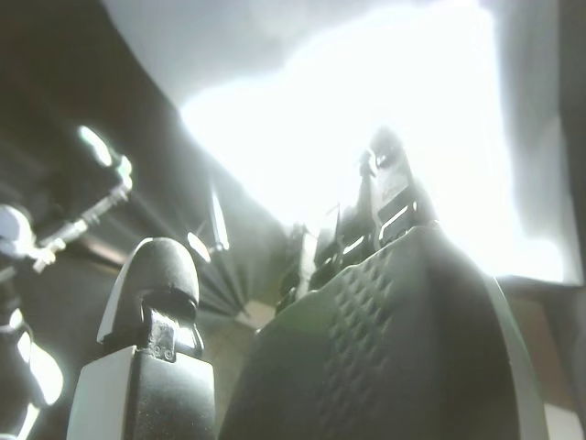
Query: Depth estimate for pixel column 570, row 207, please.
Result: 51.0 centimeters
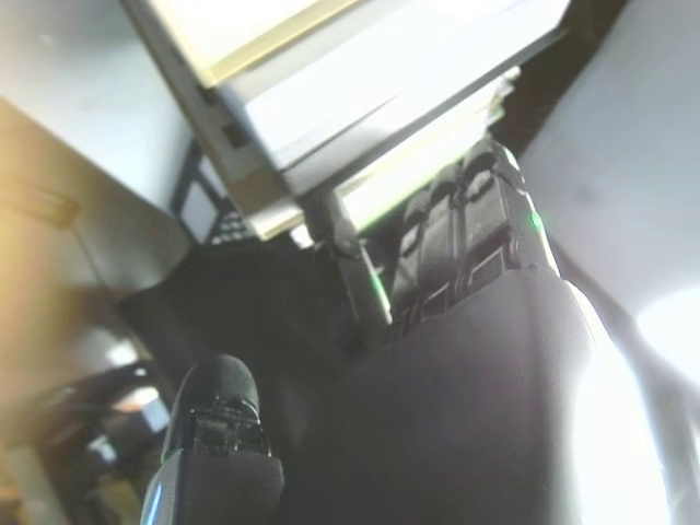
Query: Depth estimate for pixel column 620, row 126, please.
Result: 26.4 centimeters
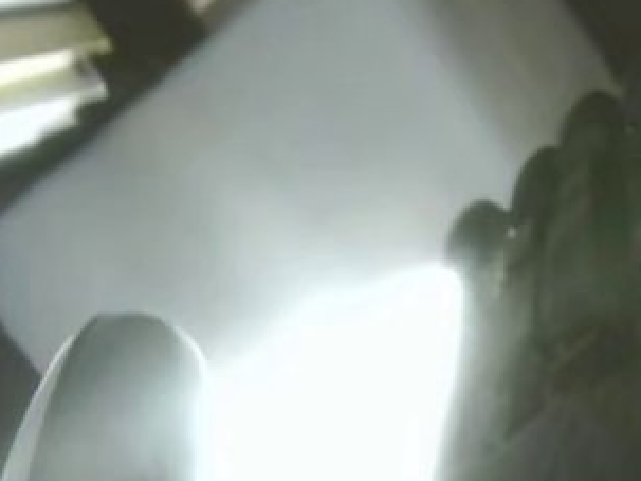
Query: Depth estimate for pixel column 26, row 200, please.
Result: 59.1 centimeters
